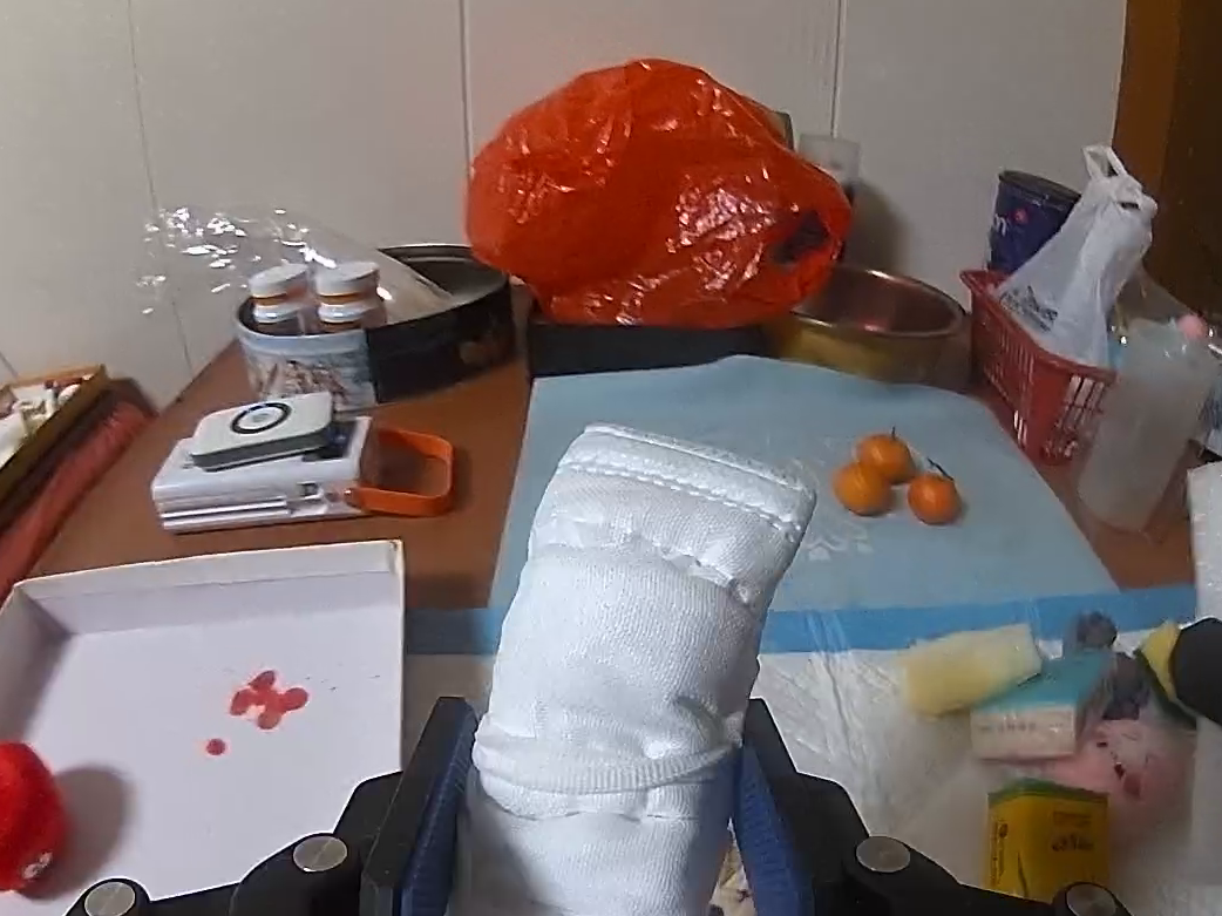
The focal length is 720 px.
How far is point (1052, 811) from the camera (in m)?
0.216
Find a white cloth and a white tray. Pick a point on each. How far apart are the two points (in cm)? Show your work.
White cloth: pixel (660, 547), depth: about 10.3 cm
White tray: pixel (120, 669), depth: about 33.3 cm
Difference across the image: about 28.0 cm
Depth difference = 33.3 - 10.3 = 23.0 cm
Straight-line distance = sqrt(difference across the image^2 + depth difference^2) = sqrt(28.0^2 + 23.0^2) = 36.2 cm
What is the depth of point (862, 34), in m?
0.589
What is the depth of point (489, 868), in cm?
9.6
